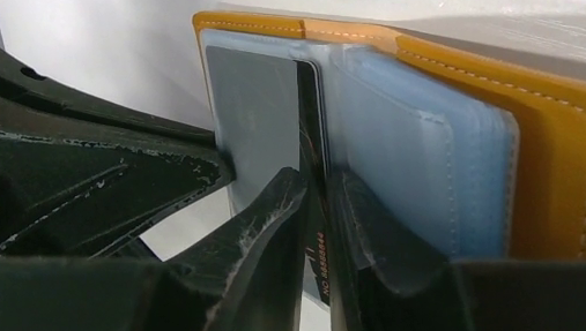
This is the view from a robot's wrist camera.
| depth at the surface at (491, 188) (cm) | 9.9 |
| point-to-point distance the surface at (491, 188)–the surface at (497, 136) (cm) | 1.1 |
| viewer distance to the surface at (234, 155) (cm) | 19.0 |
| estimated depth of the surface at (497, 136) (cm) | 9.5 |
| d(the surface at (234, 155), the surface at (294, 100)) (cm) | 4.7 |
